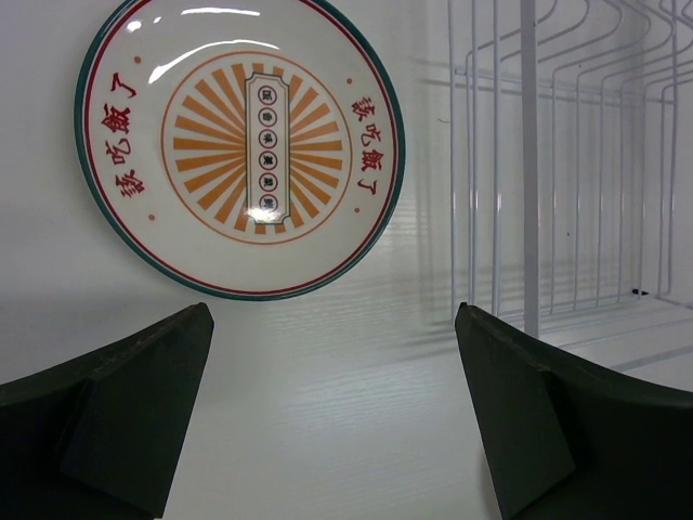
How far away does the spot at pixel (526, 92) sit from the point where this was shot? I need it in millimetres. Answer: About 371 mm.
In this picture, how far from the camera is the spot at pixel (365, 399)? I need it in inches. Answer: About 12.7 in.
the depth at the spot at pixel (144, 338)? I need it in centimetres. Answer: About 10.6 cm.
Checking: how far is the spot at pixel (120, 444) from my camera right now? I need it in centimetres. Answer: About 8.9 cm.
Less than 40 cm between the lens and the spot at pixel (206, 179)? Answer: Yes.
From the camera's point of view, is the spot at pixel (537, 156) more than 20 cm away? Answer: Yes.
